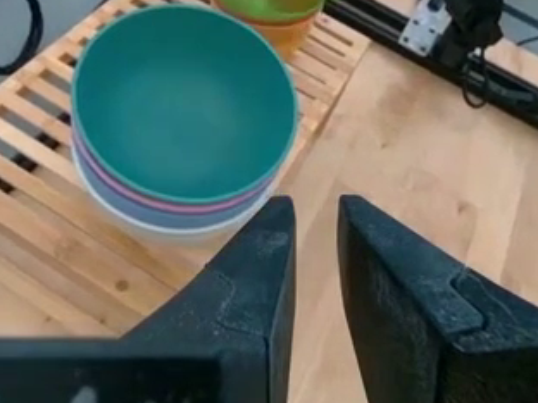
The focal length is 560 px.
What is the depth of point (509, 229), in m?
0.739
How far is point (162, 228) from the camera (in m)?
0.368
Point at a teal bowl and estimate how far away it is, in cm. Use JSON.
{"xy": [183, 99], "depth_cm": 41.9}
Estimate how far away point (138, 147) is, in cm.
38.7
